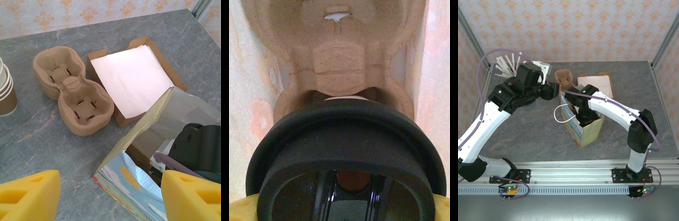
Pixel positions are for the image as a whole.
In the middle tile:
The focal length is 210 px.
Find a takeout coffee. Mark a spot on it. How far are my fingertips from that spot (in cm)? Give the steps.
Where the fingertips would meet: pixel (351, 205), depth ≈ 9.3 cm
Takeout coffee: pixel (345, 182), depth ≈ 7.6 cm
Ahead = object depth - fingertip depth = 7.6 - 9.3 = -1.7 cm
Right of the fingertips ≈ -0.2 cm
Down from the fingertips ≈ -1.5 cm
Total distance = √(ahead² + right² + down²) = √((-1.7)² + (-0.2)² + (-1.5)²) = 2.3 cm
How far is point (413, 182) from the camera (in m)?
0.07
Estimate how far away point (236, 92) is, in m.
0.16
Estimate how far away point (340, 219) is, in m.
0.08
